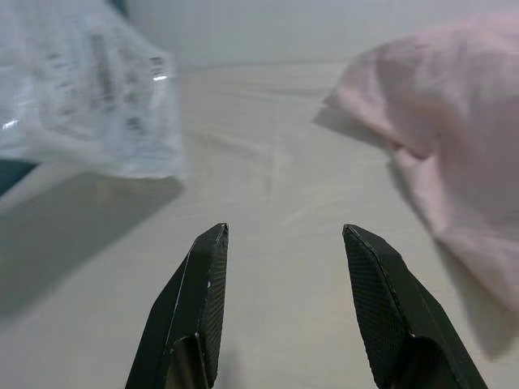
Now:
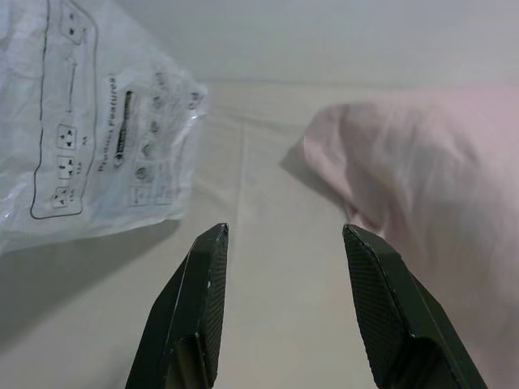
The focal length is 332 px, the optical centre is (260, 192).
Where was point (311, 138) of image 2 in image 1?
[346, 85]
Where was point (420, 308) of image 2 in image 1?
on the gripper
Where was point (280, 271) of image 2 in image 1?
[323, 203]
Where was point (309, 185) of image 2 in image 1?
[345, 135]
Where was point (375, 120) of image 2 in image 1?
[416, 50]
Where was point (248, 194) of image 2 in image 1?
[282, 145]
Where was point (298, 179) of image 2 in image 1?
[333, 131]
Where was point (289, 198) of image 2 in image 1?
[326, 146]
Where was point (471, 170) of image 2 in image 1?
out of view
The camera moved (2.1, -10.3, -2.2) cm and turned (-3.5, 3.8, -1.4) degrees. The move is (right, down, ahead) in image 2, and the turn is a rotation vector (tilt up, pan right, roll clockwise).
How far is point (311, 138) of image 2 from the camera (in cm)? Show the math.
In image 1: (346, 85)
Lens distortion: small
With the camera's turn undone = (346, 85) rotated by (3.5, -3.8, 1.4) degrees = (327, 66)
Shift in y = 66 - 138 = -72 px
Pixels from centre = 66 - 192 = -126 px
Depth = (focal length * move down - pixels from centre * move ahead) / shift = (332 * (-10.3) - (-126) * (-2.2)) / (-72) = (-3419.6 - 277.2) / (-72) = -3696.8 / (-72) = 51.3 cm
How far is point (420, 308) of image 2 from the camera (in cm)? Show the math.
In image 1: it moves with the camera, so can't triangulate
Depth by eye ~ 7.1 cm
